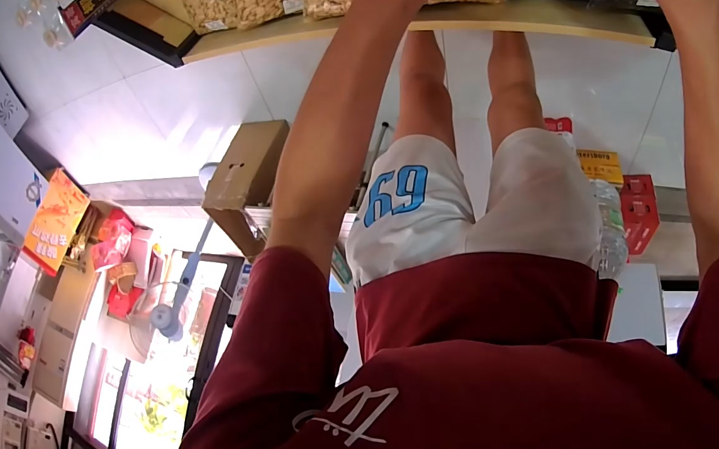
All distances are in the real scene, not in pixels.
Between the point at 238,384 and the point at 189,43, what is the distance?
67.5 cm

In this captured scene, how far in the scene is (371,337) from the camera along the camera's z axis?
20.89 inches

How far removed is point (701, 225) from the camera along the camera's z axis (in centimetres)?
25.4

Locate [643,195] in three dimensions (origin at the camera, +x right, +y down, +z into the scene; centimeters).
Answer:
(124.0, -14.1, 137.1)

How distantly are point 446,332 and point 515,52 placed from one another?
2.197 feet

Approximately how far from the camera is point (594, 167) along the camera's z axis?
1.37 meters

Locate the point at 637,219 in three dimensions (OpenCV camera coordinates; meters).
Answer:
(1.150, -0.030, 1.314)

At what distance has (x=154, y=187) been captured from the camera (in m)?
2.73

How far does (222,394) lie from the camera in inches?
9.29

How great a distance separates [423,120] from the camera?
2.211 feet

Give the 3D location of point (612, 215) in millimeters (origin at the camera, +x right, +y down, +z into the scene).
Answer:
(924, -38, 1208)

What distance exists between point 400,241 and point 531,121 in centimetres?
35.0

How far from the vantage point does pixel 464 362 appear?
0.29 m

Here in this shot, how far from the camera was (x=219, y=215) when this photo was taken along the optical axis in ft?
5.54

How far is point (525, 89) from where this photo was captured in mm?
734
